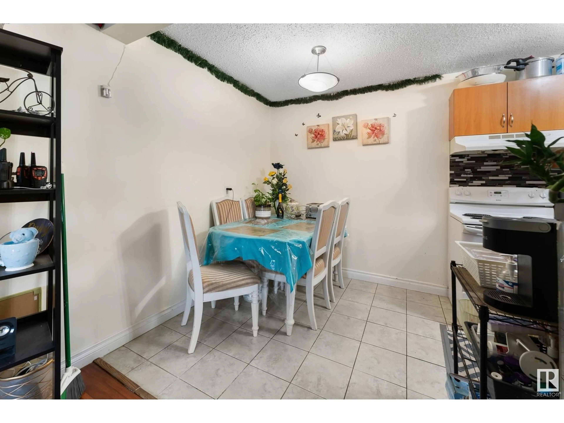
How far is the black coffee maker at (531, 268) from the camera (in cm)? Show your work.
Edges: (520, 217), (520, 315)
Real size ≈ 29.7 cm
Size in the image = 315 − 217 = 98 px
Focal length ≈ 230 px
Distance from the camera = focal length × real size ÷ size in the image = 230 × 29.7 ÷ 98 = 69.7 cm
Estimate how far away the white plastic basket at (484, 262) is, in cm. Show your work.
Edges: (455, 241), (504, 267)
Real size ≈ 20.5 cm
Size in the image = √((504 − 455)² + (267 − 241)²) = 55 px
Distance from the camera = focal length × real size ÷ size in the image = 230 × 20.5 ÷ 55 = 85.7 cm
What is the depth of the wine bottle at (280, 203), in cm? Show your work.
Edges: (280, 191), (280, 218)
Real size ≈ 31.6 cm
Size in the image = 218 − 191 = 27 px
Distance from the camera = focal length × real size ÷ size in the image = 230 × 31.6 ÷ 27 = 269.2 cm
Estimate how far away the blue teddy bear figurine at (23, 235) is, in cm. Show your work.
Edges: (10, 239), (37, 230)
Real size ≈ 12.7 cm
Size in the image = √((37 − 10)² + (239 − 230)²) = 28 px
Distance from the camera = focal length × real size ÷ size in the image = 230 × 12.7 ÷ 28 = 104.3 cm
